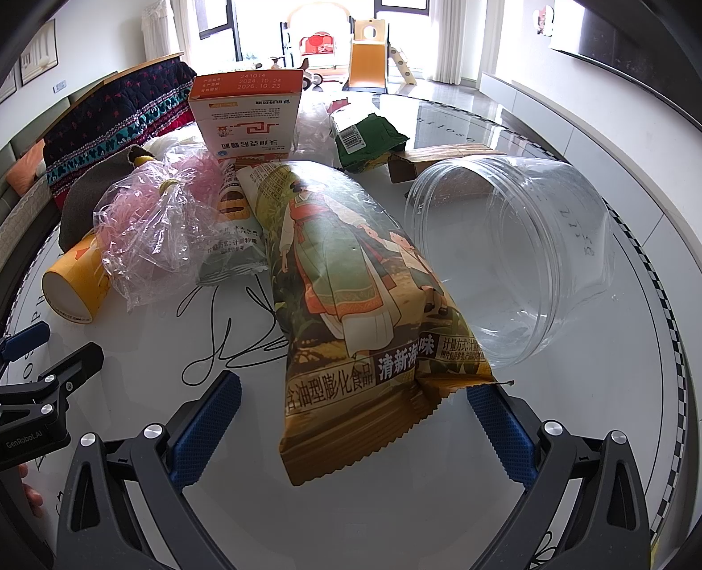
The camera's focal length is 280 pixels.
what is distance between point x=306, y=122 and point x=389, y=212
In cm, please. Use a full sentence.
A string stretched from point x=306, y=122 to point x=389, y=212 would measure 12.7 centimeters.
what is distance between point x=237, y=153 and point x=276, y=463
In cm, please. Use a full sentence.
A string stretched from point x=237, y=153 to point x=276, y=463 would measure 19.3 centimeters.
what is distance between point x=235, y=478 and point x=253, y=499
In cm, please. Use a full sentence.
A string stretched from point x=235, y=478 to point x=253, y=499 would measure 1.1 centimeters.
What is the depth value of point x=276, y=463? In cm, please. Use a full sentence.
The distance between the lens and point x=276, y=463 is 8.7 centimeters.
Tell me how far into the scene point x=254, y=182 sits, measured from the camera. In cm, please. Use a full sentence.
From the lens, point x=254, y=182 is about 13.6 centimeters away.
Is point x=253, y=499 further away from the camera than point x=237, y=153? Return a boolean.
False
